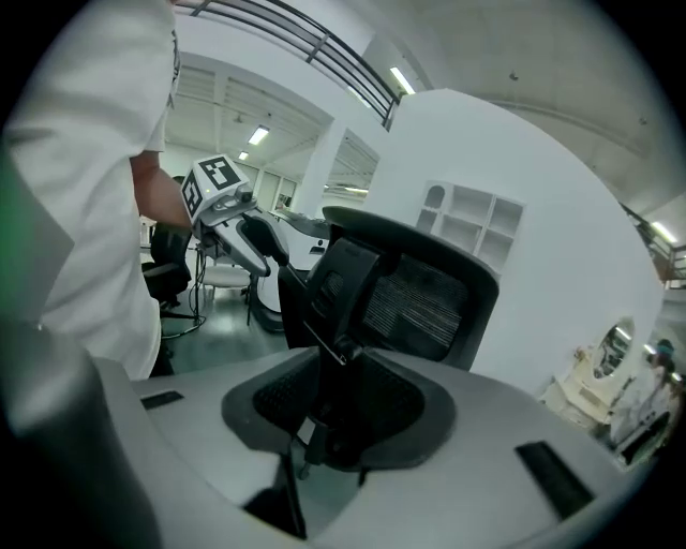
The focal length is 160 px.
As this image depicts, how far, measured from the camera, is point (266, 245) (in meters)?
0.259

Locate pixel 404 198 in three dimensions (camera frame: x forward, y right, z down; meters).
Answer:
(1.896, 0.777, -0.915)

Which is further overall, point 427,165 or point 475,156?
point 427,165

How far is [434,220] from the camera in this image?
1.471m

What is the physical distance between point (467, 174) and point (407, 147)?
98.6 centimetres

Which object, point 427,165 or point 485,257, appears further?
point 427,165

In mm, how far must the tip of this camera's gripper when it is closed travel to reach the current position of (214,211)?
235

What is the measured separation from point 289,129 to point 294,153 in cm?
96.4

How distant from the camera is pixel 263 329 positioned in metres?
1.369

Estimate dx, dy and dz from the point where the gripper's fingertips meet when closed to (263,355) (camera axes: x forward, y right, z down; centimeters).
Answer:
(100.9, -62.8, 61.7)

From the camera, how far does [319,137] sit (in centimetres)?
173.4

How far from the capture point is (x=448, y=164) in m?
1.460

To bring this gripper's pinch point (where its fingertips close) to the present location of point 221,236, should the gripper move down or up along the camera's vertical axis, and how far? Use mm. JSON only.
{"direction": "up", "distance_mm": 99}

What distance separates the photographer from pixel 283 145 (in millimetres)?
3281

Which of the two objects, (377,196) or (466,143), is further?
(377,196)

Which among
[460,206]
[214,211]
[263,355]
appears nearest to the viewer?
[214,211]

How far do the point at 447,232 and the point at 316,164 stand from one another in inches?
65.79

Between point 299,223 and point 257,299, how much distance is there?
2.690 feet

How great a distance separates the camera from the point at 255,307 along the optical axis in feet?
4.760

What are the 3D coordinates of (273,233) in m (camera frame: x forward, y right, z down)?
(0.250, -0.115, -0.061)

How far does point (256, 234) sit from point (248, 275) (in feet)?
4.326

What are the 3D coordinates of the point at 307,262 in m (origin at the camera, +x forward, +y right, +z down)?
(1.321, -0.304, -0.070)

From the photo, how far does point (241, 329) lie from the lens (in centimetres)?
126.2

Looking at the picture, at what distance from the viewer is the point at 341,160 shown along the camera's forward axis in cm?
339.0

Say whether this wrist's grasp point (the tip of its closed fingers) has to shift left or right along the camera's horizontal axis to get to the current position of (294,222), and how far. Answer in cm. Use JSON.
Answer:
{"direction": "left", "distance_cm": 37.9}

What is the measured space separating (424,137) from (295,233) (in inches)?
83.30

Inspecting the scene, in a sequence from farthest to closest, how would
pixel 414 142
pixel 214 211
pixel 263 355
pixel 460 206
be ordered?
1. pixel 414 142
2. pixel 460 206
3. pixel 263 355
4. pixel 214 211
